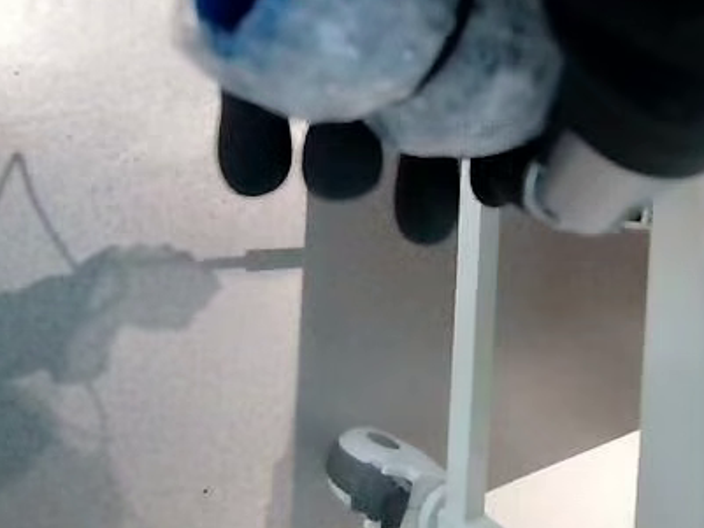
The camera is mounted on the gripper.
Can you tell me which is farther away, pixel (x=652, y=434) or pixel (x=35, y=42)? Format: JSON
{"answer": "pixel (x=35, y=42)"}

closer to camera: pixel (x=100, y=153) or pixel (x=236, y=332)? Format: JSON
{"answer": "pixel (x=100, y=153)"}

Where along the depth axis is pixel (x=139, y=328), counting from the camera, in centimetres? No need to be exact. Format: JSON
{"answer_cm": 56}

the depth at pixel (x=111, y=244), in centimetres? No need to be exact. Format: JSON
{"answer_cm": 54}

How far is pixel (x=106, y=448) from me, looking through this camera, in centimetres? No need to be exact. Format: JSON
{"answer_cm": 56}

Estimate the distance that separates pixel (x=236, y=332) and pixel (x=111, y=244). Answer in centimetres. No need to be exact. Format: JSON
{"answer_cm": 15}

